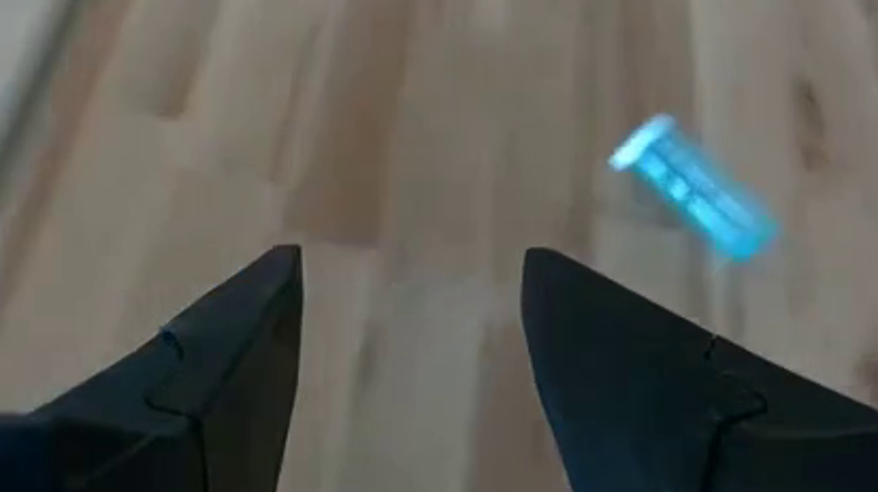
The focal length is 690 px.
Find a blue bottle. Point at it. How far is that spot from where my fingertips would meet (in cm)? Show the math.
Where the fingertips would meet: pixel (426, 281), depth ≈ 11.0 cm
Blue bottle: pixel (714, 205), depth ≈ 27.2 cm
Ahead = object depth − fingertip depth = 27.2 − 11.0 = 16.2 cm
Right of the fingertips ≈ 12.9 cm
Down from the fingertips ≈ -0.2 cm
Total distance = √(ahead² + right² + down²) = √(16.2² + 12.9² + (-0.2)²) = 20.7 cm
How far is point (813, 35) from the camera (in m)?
0.331
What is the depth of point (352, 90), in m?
0.311
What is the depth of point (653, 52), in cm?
32.4
